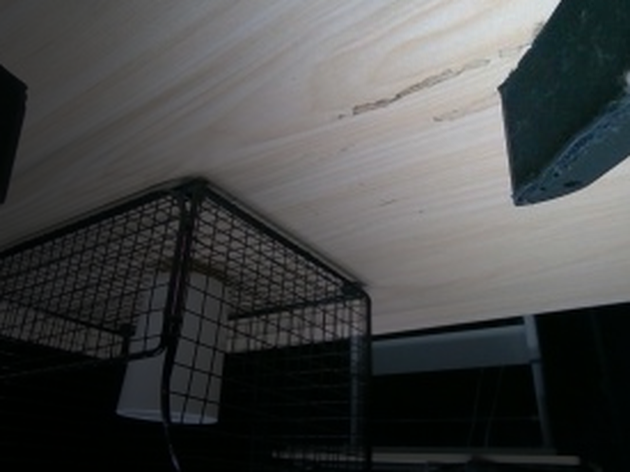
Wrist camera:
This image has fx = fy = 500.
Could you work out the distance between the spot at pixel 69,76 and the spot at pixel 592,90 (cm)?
About 20.9 cm.
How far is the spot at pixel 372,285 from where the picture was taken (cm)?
That's 42.0 cm.
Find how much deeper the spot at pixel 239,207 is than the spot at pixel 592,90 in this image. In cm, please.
Close to 24.3 cm.
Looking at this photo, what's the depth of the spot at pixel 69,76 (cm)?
21.0 cm or so.
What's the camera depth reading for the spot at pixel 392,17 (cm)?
It's about 17.8 cm away.
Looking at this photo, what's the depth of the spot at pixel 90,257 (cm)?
38.3 cm from the camera.
